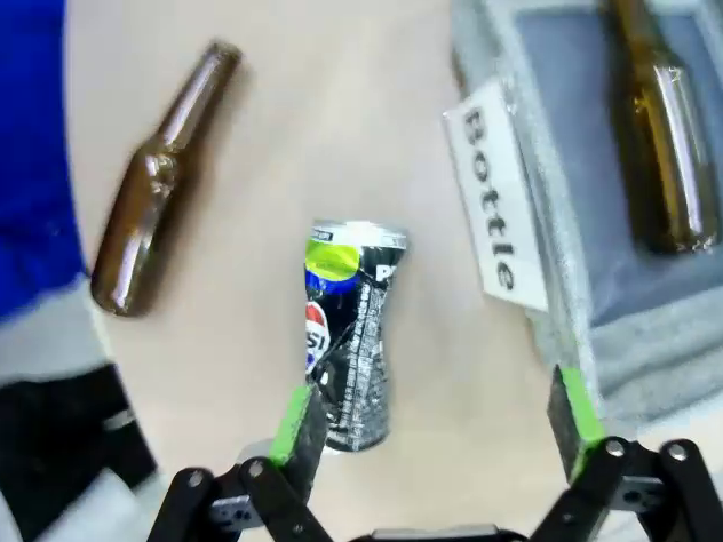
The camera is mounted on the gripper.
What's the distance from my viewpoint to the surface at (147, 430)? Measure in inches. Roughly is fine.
12 inches
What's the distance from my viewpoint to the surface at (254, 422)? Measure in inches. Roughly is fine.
11 inches
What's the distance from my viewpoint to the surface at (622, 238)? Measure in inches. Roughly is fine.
9 inches
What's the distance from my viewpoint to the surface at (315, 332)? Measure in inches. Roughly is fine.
9 inches
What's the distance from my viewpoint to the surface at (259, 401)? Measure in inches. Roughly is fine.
11 inches
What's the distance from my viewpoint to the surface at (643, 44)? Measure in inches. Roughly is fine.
7 inches
